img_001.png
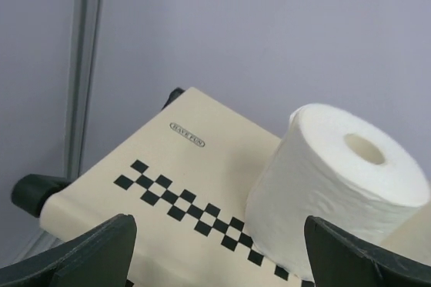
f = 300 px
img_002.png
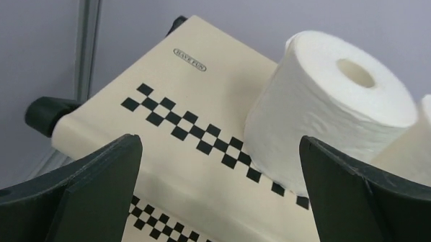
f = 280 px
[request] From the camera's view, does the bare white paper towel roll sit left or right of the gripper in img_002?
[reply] right
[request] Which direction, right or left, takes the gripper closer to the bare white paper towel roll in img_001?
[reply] right
